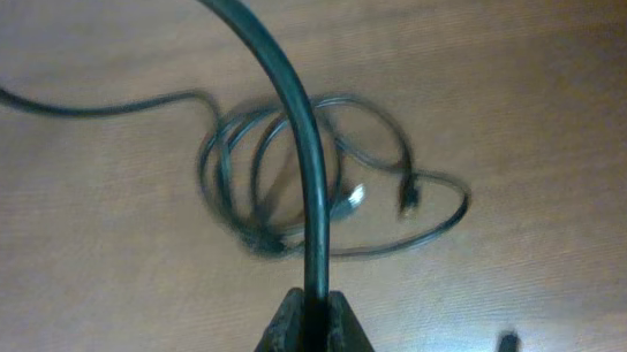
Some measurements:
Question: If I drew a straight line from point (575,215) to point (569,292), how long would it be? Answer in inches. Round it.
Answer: About 3 in apart.

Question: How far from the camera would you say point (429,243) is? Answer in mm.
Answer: Roughly 333 mm.

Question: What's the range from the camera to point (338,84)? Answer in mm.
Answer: 357 mm.

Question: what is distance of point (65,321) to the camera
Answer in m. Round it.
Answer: Roughly 0.31 m.

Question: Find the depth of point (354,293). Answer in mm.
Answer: It's about 322 mm away.

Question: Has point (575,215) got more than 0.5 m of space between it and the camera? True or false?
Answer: false

